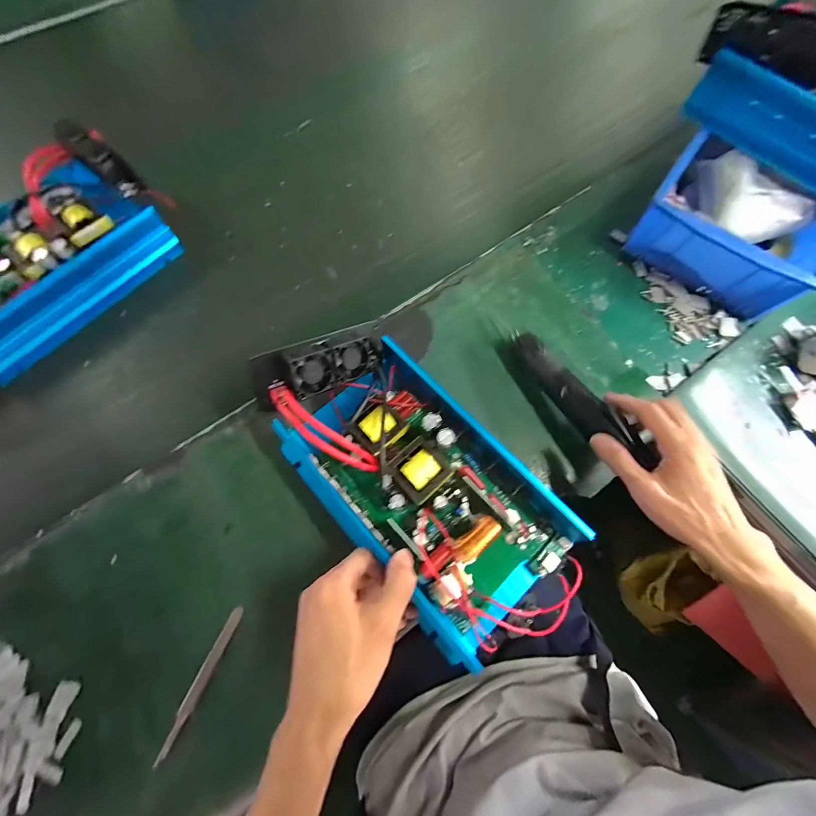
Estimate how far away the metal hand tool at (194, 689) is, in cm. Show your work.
Edges: (240, 606), (154, 769)
Physical size parallel to the image plane ≈ 16.3 cm
Apparent size = √((240 − 154)² + (769 − 606)²) = 184 px
Focal length ≈ 360 px
Distance = focal length × physical size ÷ apparent size = 360 × 16.3 ÷ 184 = 31.9 cm
